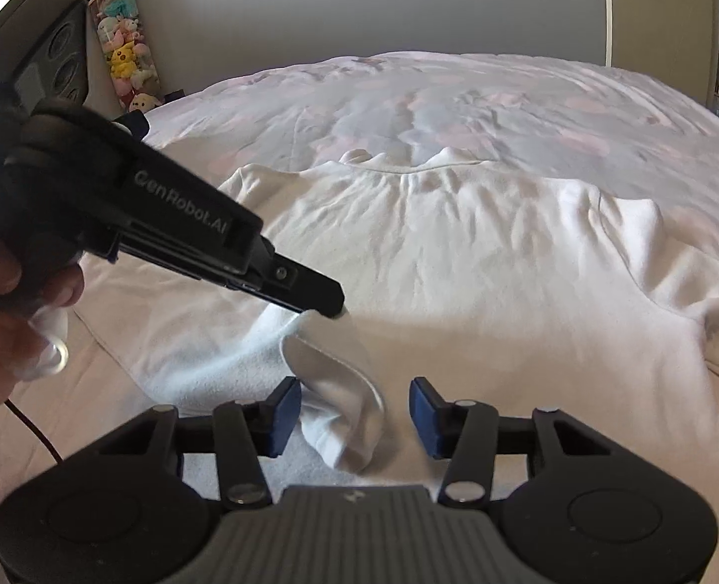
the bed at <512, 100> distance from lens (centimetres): 50.0
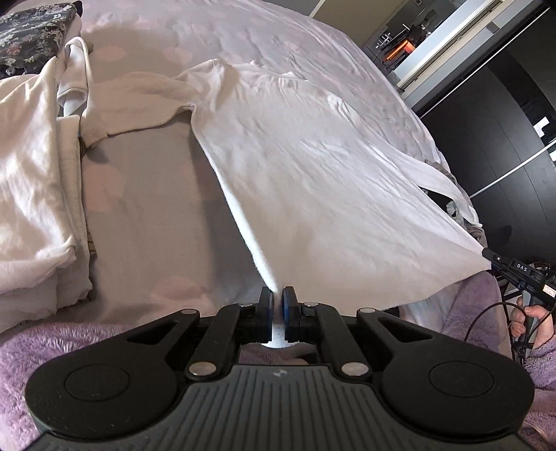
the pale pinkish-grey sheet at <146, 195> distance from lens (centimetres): 30.2
